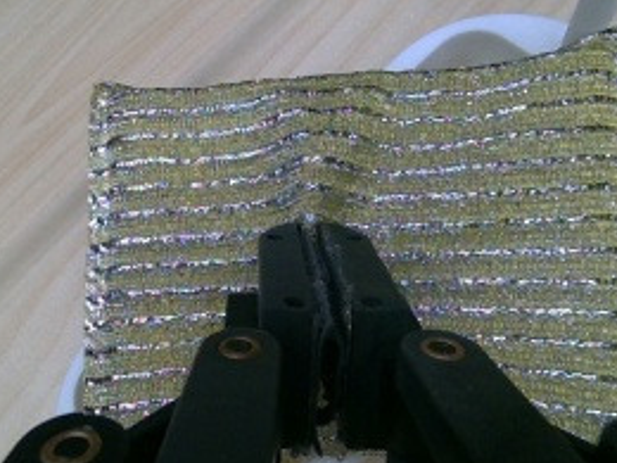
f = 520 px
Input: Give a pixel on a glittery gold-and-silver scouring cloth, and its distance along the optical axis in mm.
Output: (x=380, y=181), 126 mm
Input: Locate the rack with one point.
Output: no rack in this image
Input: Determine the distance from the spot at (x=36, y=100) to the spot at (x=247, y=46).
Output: 83 mm
